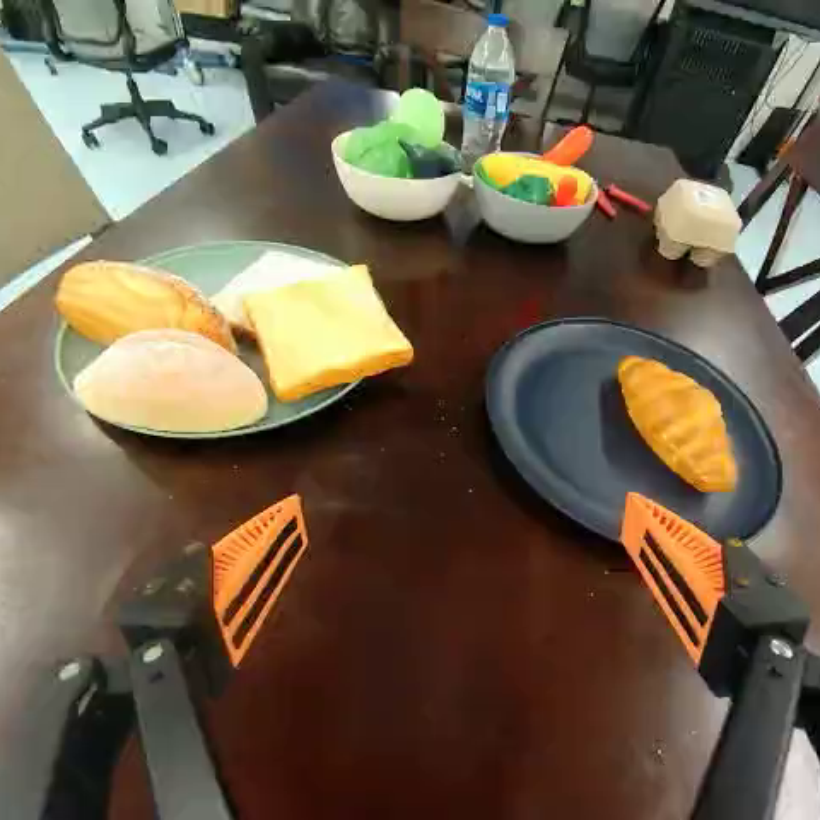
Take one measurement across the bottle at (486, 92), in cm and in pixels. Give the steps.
Physical size ≈ 6.3 cm
Edge pixels: (465, 89), (511, 97)
Apparent size = √((511 - 465)² + (97 - 89)²) = 47 px
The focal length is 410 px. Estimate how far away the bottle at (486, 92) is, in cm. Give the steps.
Distance = focal length × physical size / apparent size = 410 × 6.3 / 47 = 55.0 cm
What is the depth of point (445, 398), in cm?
35.6
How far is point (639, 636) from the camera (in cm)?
25.3
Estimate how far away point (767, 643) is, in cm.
10.7
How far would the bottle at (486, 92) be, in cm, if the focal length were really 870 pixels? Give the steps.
Distance = focal length × physical size / apparent size = 870 × 6.3 / 47 = 116.6 cm
